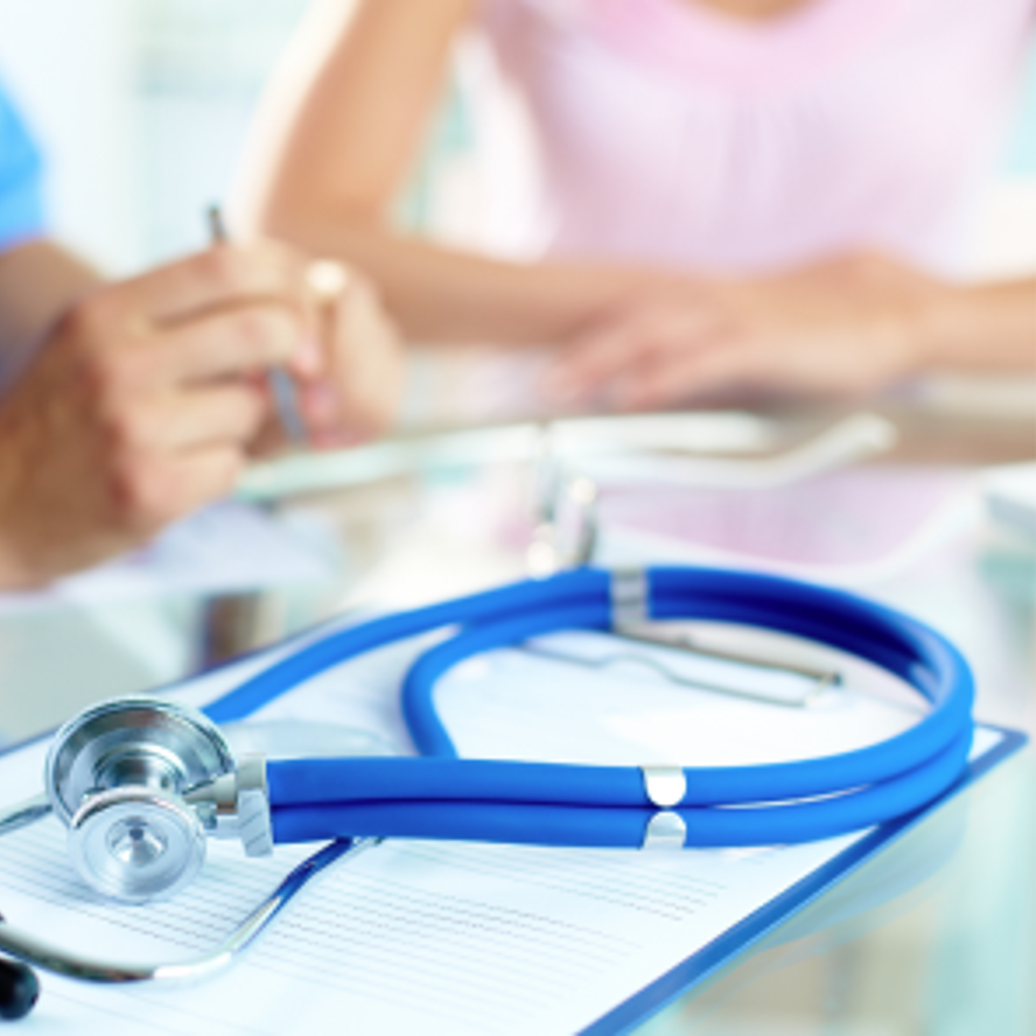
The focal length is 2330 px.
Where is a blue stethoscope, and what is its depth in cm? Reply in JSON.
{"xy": [365, 799], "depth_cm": 56.1}
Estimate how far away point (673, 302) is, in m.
1.124
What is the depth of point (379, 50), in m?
1.302
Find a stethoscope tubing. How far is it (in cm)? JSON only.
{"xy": [624, 785], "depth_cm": 56.5}
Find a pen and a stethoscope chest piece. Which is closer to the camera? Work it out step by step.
Pen: at (274, 372), depth ≈ 90.5 cm
Stethoscope chest piece: at (134, 792), depth ≈ 54.5 cm
Compare the depths: 54.5 < 90.5
Answer: stethoscope chest piece
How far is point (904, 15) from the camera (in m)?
1.335
